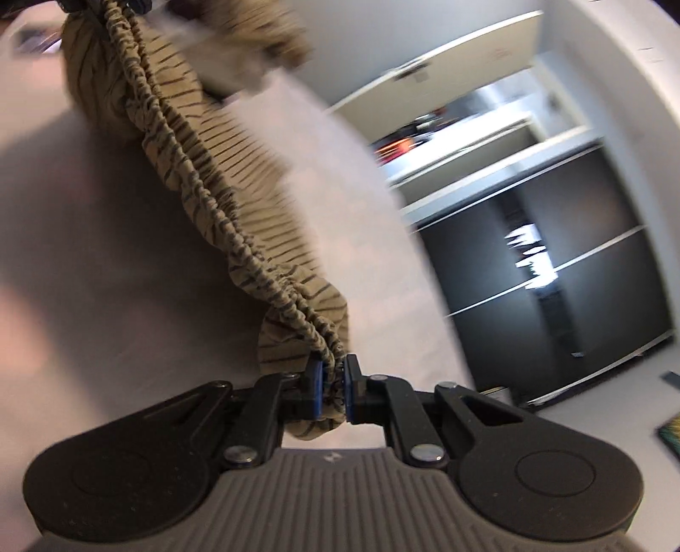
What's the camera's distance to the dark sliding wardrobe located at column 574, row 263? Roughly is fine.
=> About 1.90 m.
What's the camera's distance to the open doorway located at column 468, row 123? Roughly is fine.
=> About 3.24 m.
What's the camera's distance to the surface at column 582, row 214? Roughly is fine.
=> About 1.85 m.
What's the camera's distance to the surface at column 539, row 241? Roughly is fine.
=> About 2.05 m.
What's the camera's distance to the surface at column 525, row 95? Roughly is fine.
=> About 2.88 m.
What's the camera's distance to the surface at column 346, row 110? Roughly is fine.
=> About 2.06 m.
